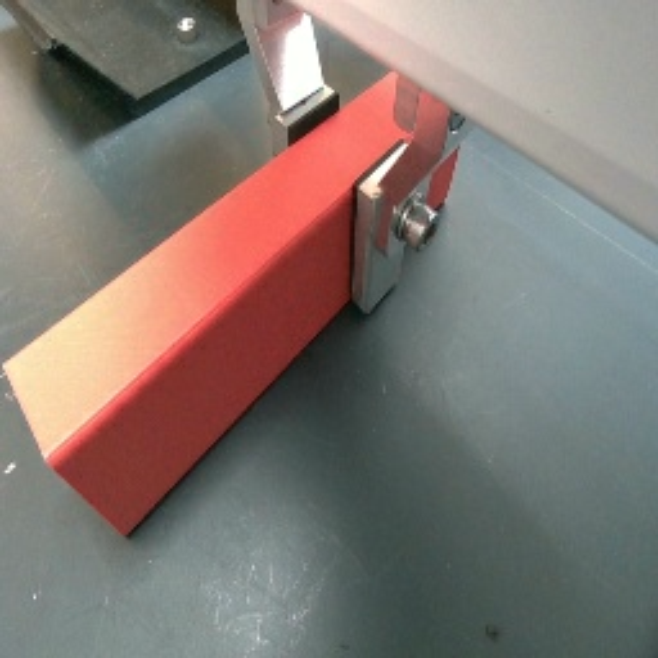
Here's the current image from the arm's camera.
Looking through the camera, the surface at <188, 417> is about 11.4 cm away.
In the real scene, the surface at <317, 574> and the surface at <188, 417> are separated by 4.8 cm, point to point.
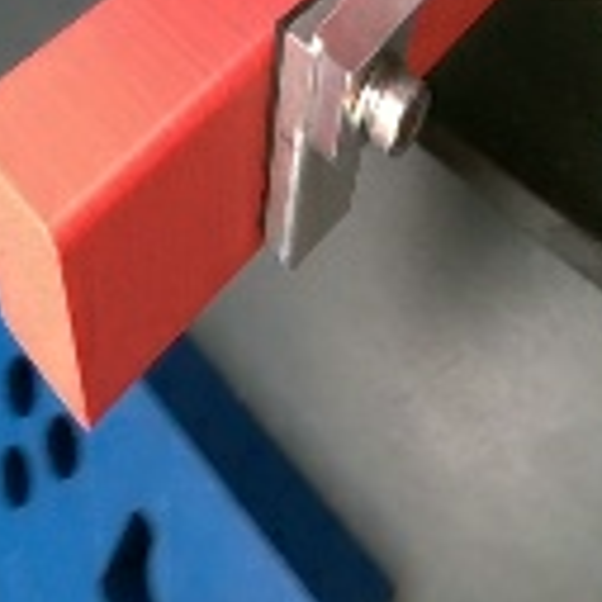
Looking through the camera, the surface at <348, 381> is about 26.8 cm away.
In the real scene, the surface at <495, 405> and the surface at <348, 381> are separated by 5.0 cm, point to point.
